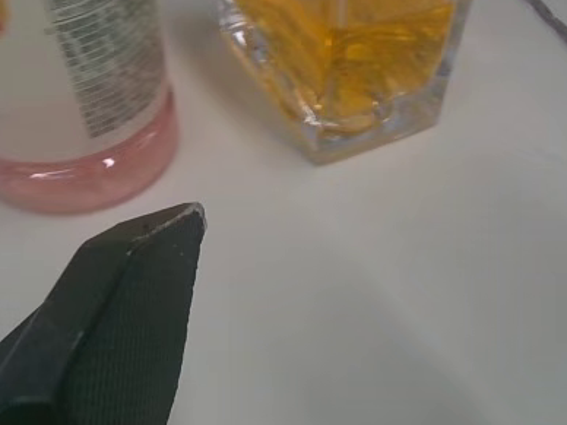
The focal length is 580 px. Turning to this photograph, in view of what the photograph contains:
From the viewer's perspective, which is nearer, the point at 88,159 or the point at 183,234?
the point at 183,234

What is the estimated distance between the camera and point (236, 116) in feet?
0.670

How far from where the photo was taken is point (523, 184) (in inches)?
7.27

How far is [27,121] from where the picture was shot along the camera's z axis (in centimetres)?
15.2

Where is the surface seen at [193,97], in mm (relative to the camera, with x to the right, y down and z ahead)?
(-32, -42, 211)

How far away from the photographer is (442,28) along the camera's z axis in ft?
0.569

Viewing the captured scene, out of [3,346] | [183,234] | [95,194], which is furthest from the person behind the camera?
[95,194]

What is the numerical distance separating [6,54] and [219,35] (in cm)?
11.0

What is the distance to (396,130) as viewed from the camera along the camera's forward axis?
0.193 meters

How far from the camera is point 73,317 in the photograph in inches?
2.65

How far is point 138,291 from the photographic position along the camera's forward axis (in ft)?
0.249

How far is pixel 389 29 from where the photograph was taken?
16.4 centimetres

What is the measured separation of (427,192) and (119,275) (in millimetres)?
128

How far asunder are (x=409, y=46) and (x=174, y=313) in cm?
11.8

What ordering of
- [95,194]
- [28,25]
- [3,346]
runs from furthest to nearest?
[95,194] → [28,25] → [3,346]

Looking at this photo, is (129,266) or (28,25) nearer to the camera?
(129,266)

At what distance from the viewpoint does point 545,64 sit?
8.98 inches

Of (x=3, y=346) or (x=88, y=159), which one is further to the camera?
(x=88, y=159)

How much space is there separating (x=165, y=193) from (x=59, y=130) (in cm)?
3.8

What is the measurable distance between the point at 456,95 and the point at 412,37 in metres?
0.052

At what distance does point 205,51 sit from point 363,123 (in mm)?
77

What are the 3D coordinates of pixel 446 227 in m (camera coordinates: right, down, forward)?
(0.049, 0.005, 0.173)

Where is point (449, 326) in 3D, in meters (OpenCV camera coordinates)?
(0.044, 0.030, 0.153)
